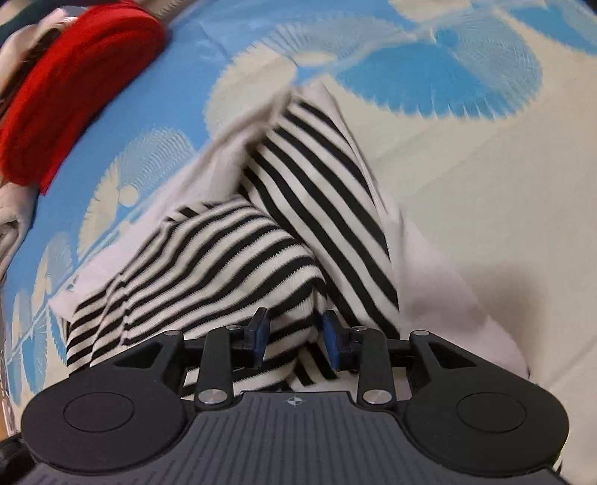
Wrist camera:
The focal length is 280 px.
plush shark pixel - can't see any plush shark
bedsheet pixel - column 485, row 186
